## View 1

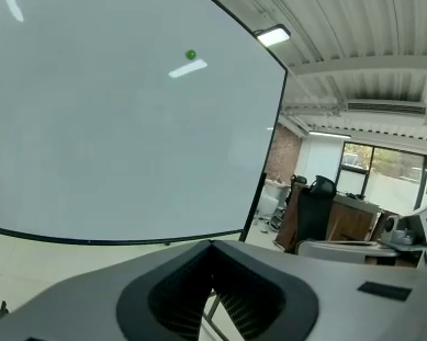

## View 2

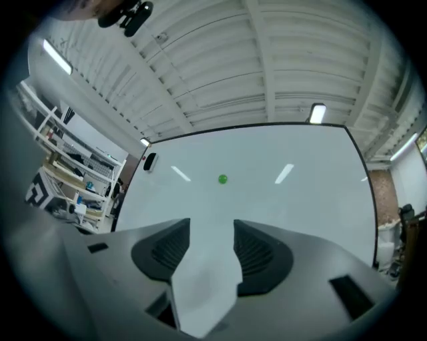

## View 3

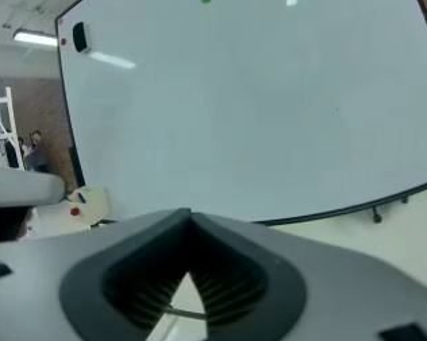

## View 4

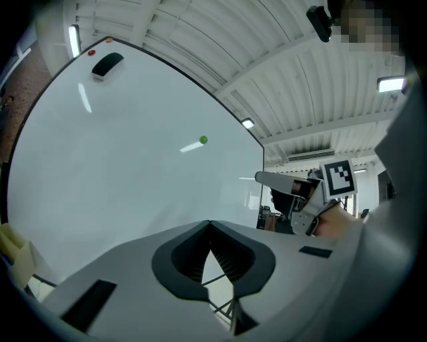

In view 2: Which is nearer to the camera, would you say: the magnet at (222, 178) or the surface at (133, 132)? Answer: the magnet at (222, 178)
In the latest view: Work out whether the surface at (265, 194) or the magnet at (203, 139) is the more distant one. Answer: the surface at (265, 194)
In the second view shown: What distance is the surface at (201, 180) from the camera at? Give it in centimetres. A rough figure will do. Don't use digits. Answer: thirty-seven centimetres
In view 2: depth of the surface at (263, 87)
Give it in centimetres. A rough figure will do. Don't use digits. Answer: one hundred ten centimetres
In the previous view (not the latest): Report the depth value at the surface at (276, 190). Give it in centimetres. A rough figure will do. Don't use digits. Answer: fifty-four centimetres
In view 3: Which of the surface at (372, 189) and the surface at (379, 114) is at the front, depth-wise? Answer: the surface at (379, 114)
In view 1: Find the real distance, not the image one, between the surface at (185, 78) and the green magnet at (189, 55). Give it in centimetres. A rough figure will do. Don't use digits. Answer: eight centimetres
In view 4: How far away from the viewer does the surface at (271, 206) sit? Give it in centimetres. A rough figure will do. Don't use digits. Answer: four hundred twenty-three centimetres
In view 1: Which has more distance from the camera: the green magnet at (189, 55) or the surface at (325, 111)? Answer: the surface at (325, 111)
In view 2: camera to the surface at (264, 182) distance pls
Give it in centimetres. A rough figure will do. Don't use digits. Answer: twenty-nine centimetres
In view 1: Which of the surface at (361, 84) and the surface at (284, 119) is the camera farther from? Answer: the surface at (284, 119)
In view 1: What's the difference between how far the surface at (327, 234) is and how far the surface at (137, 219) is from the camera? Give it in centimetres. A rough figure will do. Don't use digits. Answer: one hundred twenty-three centimetres
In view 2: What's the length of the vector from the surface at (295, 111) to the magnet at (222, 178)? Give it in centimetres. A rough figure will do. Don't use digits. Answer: one hundred ninety-one centimetres
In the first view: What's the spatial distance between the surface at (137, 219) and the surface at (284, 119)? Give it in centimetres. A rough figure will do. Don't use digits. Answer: four hundred fifty centimetres
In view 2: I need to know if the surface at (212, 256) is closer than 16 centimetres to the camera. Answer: nope
